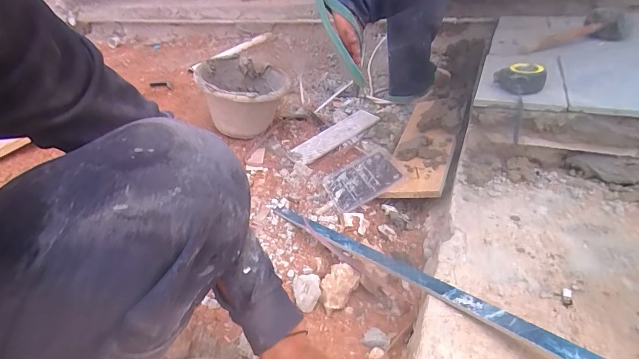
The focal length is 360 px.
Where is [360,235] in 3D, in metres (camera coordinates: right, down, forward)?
(0.085, 0.116, 0.757)

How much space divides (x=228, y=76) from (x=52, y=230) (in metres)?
0.963

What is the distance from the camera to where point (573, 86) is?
67.2cm

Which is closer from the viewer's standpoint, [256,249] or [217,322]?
[256,249]

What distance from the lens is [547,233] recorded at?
558 millimetres

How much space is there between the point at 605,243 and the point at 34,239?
675 mm

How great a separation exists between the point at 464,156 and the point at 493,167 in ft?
0.267

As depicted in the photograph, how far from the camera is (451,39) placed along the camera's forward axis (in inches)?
52.42

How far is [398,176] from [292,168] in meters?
0.275

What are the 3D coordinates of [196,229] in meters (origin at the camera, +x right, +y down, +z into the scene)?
(-0.071, 0.029, 0.208)

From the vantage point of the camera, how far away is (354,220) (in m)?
0.774

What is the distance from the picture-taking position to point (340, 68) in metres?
1.355

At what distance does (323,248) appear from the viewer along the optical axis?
28.89 inches

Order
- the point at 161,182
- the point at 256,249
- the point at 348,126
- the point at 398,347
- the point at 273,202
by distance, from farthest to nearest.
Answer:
the point at 348,126 > the point at 273,202 > the point at 398,347 > the point at 256,249 > the point at 161,182

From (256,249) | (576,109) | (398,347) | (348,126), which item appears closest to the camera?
(256,249)

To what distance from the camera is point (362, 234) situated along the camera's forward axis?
75.6cm

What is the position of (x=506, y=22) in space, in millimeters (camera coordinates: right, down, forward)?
(560, -470, 1081)

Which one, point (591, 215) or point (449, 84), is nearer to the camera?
point (591, 215)

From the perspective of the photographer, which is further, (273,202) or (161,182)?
(273,202)

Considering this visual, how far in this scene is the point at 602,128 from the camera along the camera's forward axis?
610mm

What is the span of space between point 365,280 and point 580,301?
1.001 ft

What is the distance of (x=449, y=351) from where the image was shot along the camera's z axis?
16.08 inches

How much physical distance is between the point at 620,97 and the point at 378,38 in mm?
917
